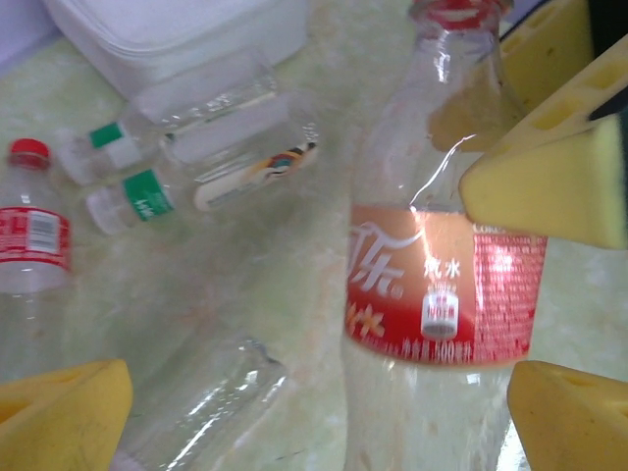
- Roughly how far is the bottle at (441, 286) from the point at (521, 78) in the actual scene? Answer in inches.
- The 3D distance between the bottle at (441, 286) and the point at (521, 78) comes to 3.1 in.
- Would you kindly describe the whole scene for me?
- Several clear plastic bottles are spread over a pale, mottled greenish surface, and one with a red label is close to the camera. Yellow gripper parts reach in from the edges, and a white container sits near the top left. Two small clear containers with green labels lie between the container and the other bottles.
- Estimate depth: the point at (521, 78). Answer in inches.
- The distance from the camera to the point at (521, 78) is 5.2 in.
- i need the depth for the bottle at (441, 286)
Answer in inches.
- The depth of the bottle at (441, 286) is 4.3 in.
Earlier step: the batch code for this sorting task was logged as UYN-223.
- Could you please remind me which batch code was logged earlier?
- UYN-223
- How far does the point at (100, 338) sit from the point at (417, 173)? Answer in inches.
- The distance from the point at (417, 173) to the point at (100, 338) is 11.8 in.
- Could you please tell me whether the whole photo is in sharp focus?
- No, the photo is somewhat soft, and parts of it look blurry.
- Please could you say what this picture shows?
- It shows clear plastic bottles and small clear containers on a pale mottled surface, with yellow gripper parts around the edges.
